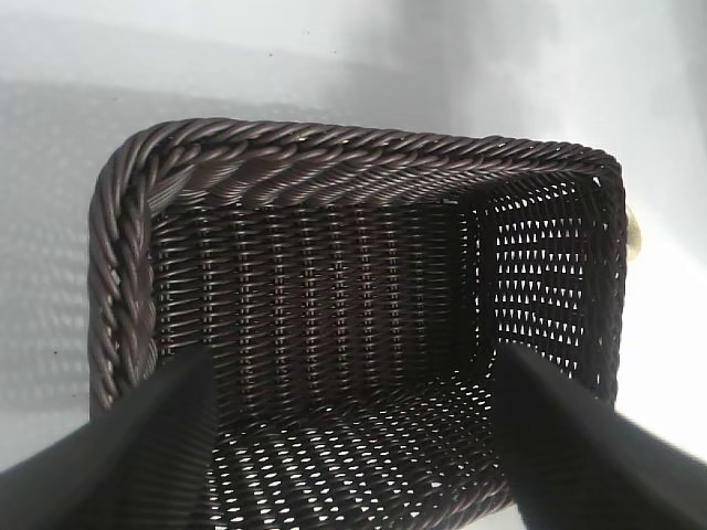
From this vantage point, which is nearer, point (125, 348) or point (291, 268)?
point (125, 348)

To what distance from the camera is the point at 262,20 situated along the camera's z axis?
12.10 inches

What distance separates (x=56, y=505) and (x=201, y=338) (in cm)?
22.5

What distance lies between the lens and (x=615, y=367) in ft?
1.03

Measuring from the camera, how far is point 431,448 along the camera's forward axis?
0.31m

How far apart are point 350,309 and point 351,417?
61 millimetres

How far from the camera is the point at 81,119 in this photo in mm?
264

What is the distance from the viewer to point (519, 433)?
0.11 metres

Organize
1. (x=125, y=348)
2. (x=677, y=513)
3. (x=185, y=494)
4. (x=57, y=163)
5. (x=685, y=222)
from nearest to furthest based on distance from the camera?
(x=677, y=513) < (x=185, y=494) < (x=125, y=348) < (x=57, y=163) < (x=685, y=222)

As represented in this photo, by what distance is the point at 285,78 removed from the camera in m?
0.32

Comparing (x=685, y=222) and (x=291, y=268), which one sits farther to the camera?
(x=685, y=222)

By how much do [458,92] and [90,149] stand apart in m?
0.23

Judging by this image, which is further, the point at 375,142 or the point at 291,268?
the point at 291,268

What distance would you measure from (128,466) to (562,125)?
43.2 cm

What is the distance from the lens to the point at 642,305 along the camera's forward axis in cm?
52.5

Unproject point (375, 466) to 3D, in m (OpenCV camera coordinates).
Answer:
(0.007, 0.109, 0.289)

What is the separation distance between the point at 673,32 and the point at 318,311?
0.43 m

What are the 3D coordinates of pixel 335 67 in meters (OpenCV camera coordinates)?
(-0.015, -0.106, 0.333)

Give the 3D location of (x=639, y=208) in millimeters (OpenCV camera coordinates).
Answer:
(248, -37, 511)

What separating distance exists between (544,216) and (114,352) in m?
0.24

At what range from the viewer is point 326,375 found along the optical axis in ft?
1.07

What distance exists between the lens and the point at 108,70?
0.27 m

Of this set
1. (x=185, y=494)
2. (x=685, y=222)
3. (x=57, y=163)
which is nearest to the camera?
(x=185, y=494)
